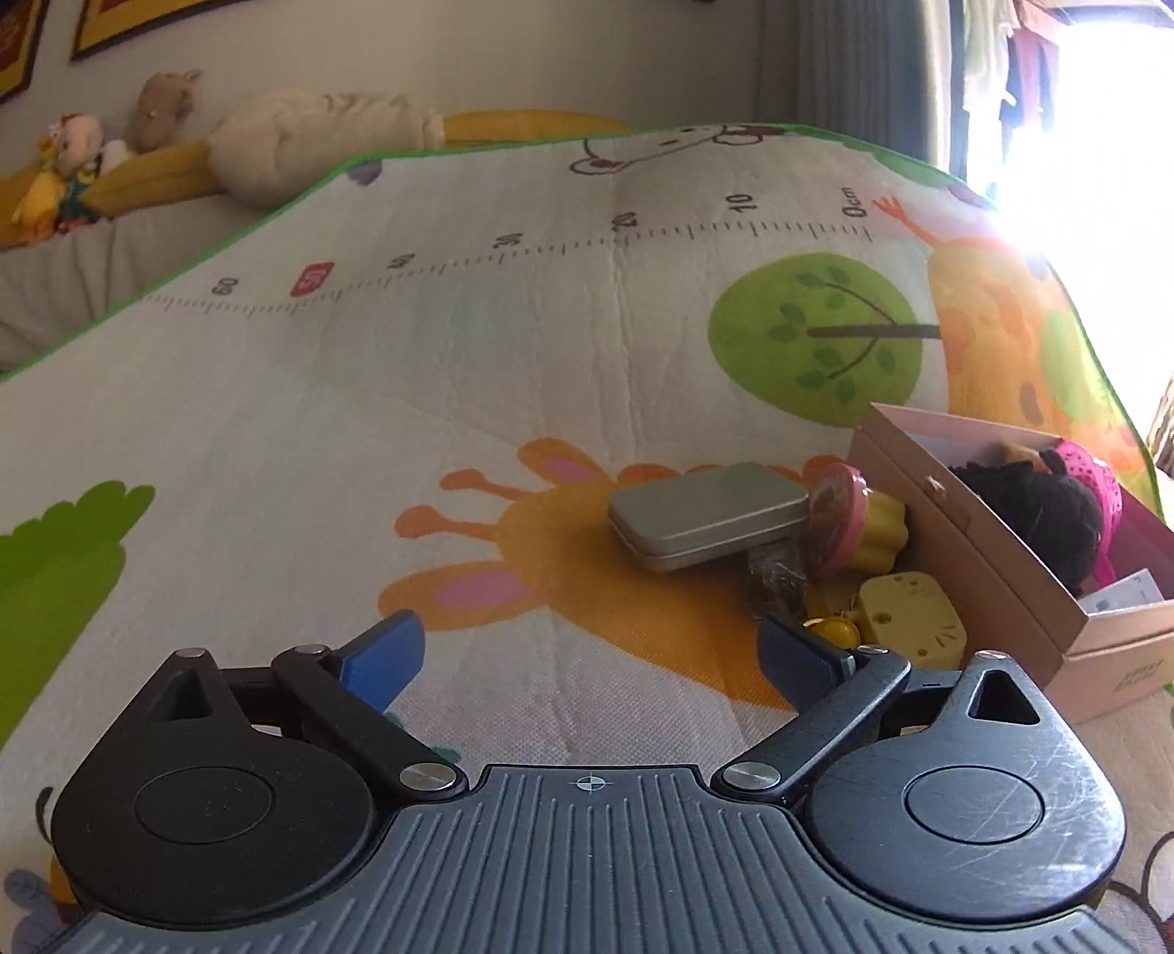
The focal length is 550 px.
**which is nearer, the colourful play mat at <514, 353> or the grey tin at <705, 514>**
In this photo, of the colourful play mat at <514, 353> and the grey tin at <705, 514>, the one closer to the camera is the grey tin.

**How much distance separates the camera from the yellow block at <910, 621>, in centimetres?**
The yellow block at <910, 621> has a depth from the camera of 18.8 centimetres.

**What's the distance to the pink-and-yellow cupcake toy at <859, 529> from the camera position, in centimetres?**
Along the camera's viewing axis, the pink-and-yellow cupcake toy at <859, 529> is 22.3 centimetres out.

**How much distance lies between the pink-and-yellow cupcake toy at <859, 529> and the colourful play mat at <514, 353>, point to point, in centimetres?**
Measured point to point, the pink-and-yellow cupcake toy at <859, 529> and the colourful play mat at <514, 353> are 25.6 centimetres apart.

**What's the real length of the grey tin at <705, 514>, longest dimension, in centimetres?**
Tip to tip, the grey tin at <705, 514> measures about 9.3 centimetres.

